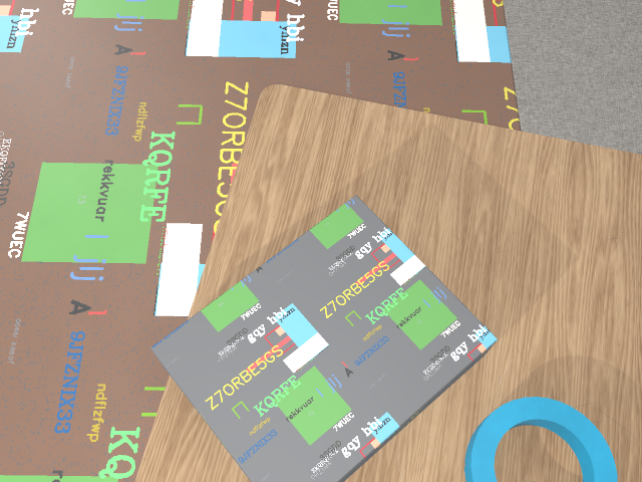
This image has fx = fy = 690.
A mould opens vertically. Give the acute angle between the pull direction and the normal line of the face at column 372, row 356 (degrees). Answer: 0 degrees.
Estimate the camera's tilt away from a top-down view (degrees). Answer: 26 degrees.
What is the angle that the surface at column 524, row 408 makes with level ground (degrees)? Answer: 0 degrees.
